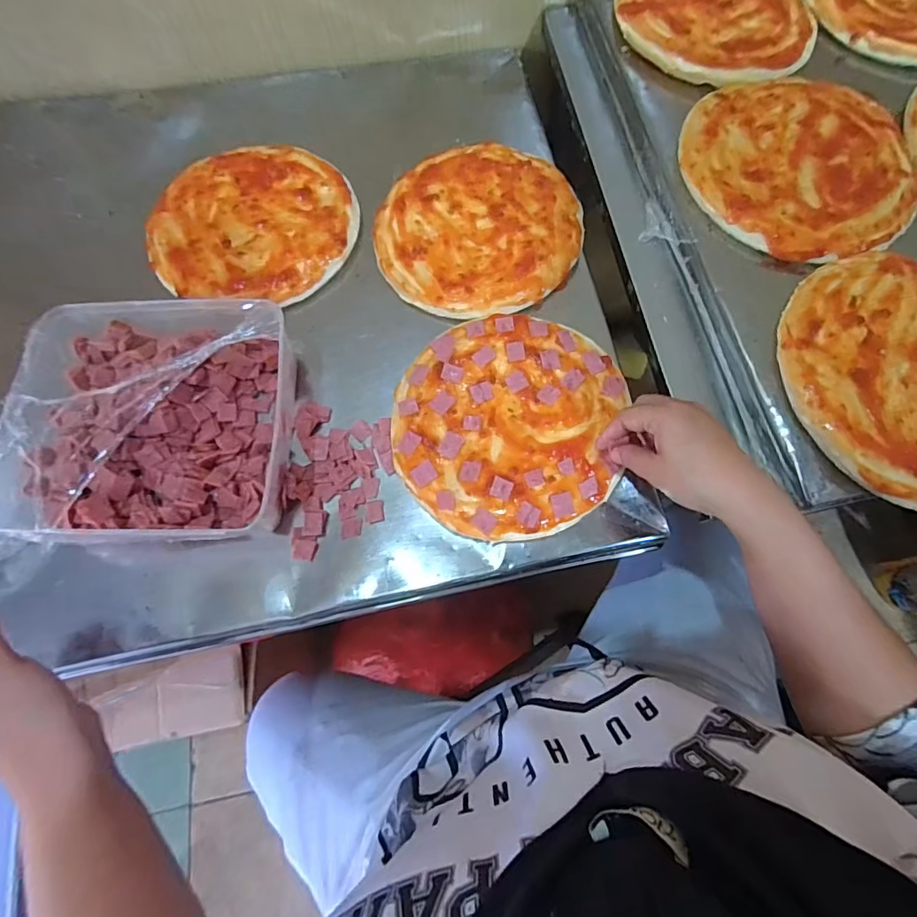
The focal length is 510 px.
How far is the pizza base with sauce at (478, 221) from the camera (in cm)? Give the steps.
Endpoints: (373, 231), (583, 231)
Actual size ~ 20.4 cm
Apparent size = 583 - 373 = 210 px
Depth = focal length * actual size / apparent size = 510 * 20.4 / 210 = 49.5 cm
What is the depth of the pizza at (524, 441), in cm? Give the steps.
Endpoints: (394, 402), (630, 402)
Actual size ~ 20.0 cm
Apparent size = 630 - 394 = 236 px
Depth = focal length * actual size / apparent size = 510 * 20.0 / 236 = 43.2 cm
